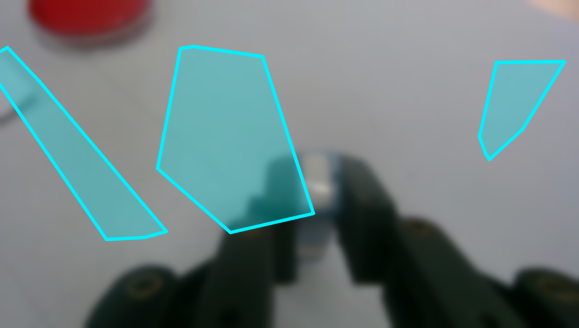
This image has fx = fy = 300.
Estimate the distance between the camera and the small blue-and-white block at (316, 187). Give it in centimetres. 9.0 cm.
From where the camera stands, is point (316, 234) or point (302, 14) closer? Point (316, 234).
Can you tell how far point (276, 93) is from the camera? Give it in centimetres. 18.8 cm.
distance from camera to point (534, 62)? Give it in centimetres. 22.2 cm.
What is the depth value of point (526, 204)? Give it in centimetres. 16.2 cm.
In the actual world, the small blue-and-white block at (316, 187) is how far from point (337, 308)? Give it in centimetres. 7.0 cm.
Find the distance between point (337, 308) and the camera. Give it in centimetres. 13.0 cm.
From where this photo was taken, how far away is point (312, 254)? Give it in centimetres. 11.6 cm.
